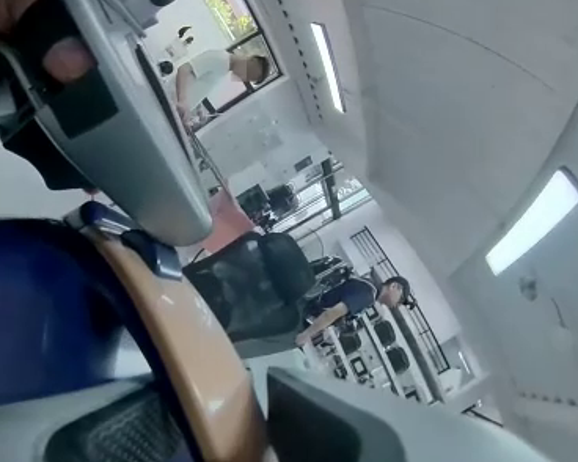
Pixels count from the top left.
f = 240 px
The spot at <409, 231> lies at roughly 135 in from the camera.
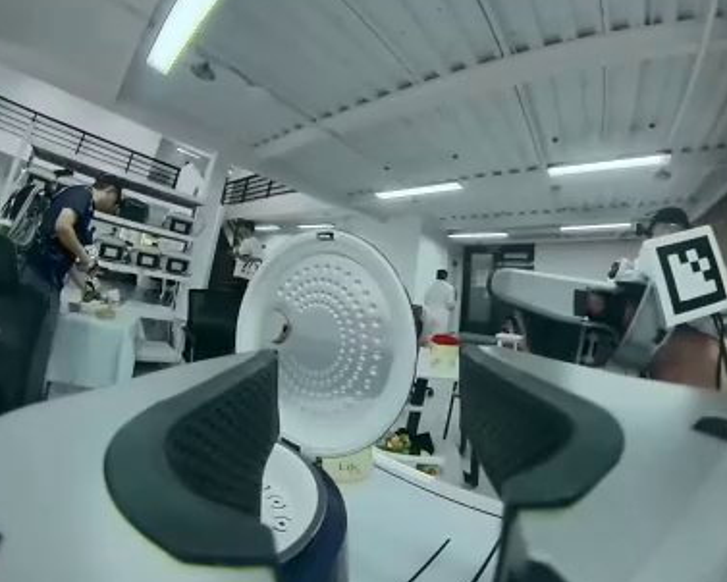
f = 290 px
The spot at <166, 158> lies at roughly 257 in from the camera.
